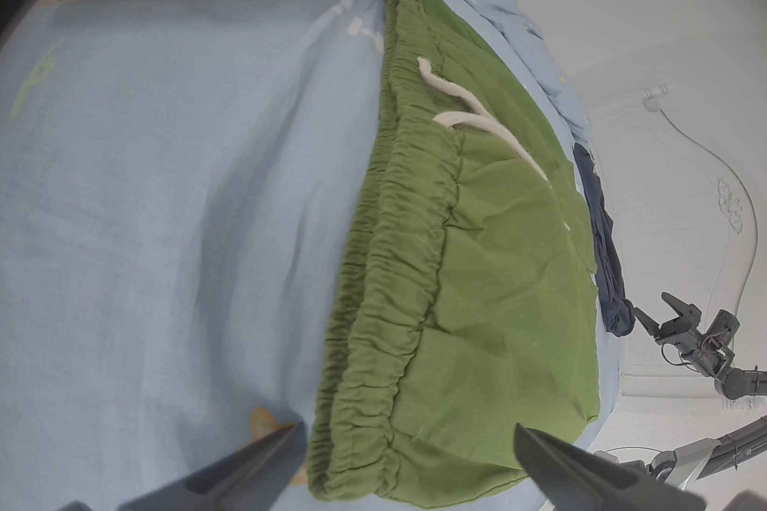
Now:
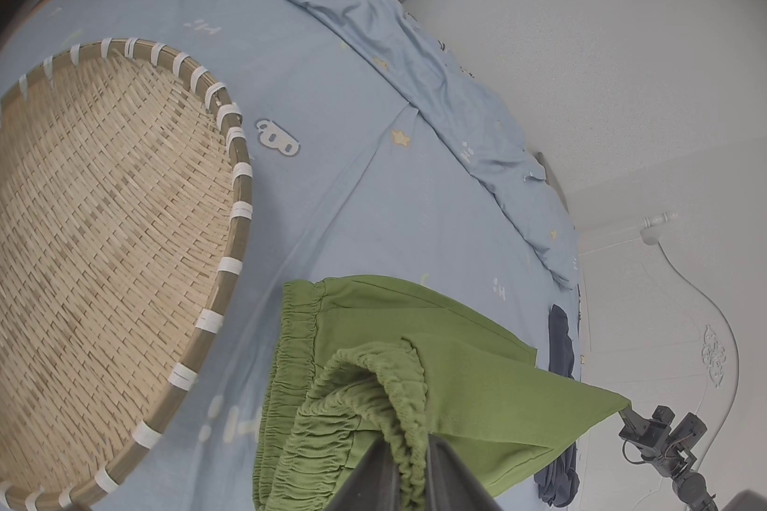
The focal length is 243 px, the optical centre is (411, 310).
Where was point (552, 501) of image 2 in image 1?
[614, 325]
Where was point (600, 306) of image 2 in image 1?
[614, 169]
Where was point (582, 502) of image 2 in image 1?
[630, 356]
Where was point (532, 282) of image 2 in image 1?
[552, 115]
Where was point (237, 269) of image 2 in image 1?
moved
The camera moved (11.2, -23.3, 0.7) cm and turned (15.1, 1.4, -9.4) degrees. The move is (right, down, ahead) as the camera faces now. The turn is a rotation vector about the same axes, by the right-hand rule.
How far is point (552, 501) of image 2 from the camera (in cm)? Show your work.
In image 1: (614, 325)
Lens distortion: too large to triangulate
Depth by eye ≈ 44.3 cm
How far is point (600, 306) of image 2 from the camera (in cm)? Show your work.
In image 1: (614, 169)
Lens distortion: too large to triangulate
Depth by eye ≈ 92.9 cm
